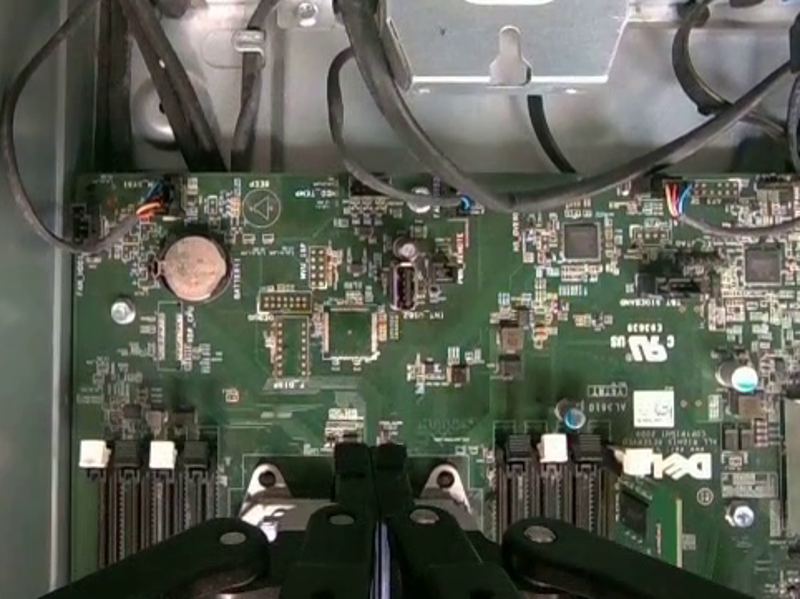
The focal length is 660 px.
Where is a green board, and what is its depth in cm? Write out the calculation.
Position in the image: (600, 307)
Endpoints: (75, 295), (780, 403)
Size in the image = √((780 − 75)² + (403 − 295)²) = 713 px
True size ≈ 22.7 cm
Depth = focal length × true size ÷ size in the image = 660 × 22.7 ÷ 713 = 21.0 cm
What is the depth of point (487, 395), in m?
0.208
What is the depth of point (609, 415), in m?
0.207
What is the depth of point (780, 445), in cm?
20.6
